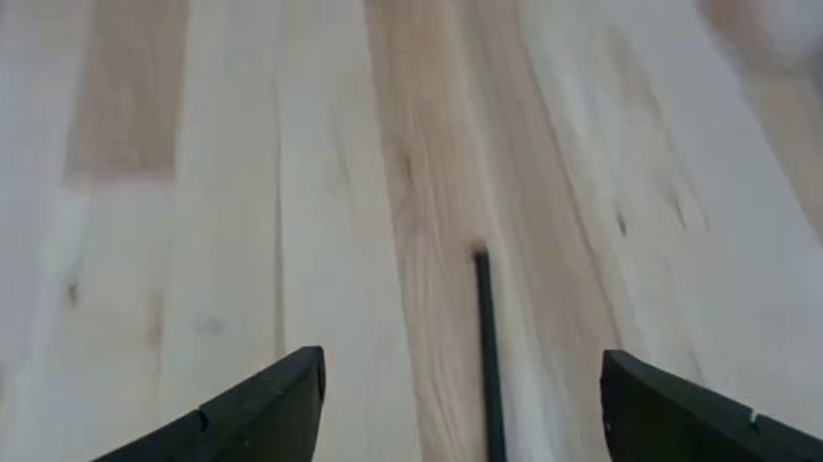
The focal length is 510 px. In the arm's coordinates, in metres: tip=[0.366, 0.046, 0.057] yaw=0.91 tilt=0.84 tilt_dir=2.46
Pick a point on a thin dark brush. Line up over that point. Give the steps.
Thin dark brush: pixel (492, 401)
Where the gripper would land: (437, 434)
Offset right in the picture: about 0.020 m
Offset up in the picture: about 0.010 m
Picture right, in the arm's axes = (cos(yaw), sin(yaw)) = (cos(0.91), sin(0.91)) = (0.614, 0.790)
Picture up, in the arm's axes = (-sin(yaw), cos(yaw)) = (-0.790, 0.614)
Move = offset right * picture right + offset up * picture up = 0.020 * (0.614, 0.790) + 0.010 * (-0.790, 0.614) = (0.004, 0.022) m
New position = tip + move = (0.366, 0.046) + (0.004, 0.022) = (0.370, 0.068) m
Distance to move = sqrt(0.004^2 + 0.022^2) = 0.022 m
Lined up before the move (within 0.02 m)? 0.022 >= 0.02, so no
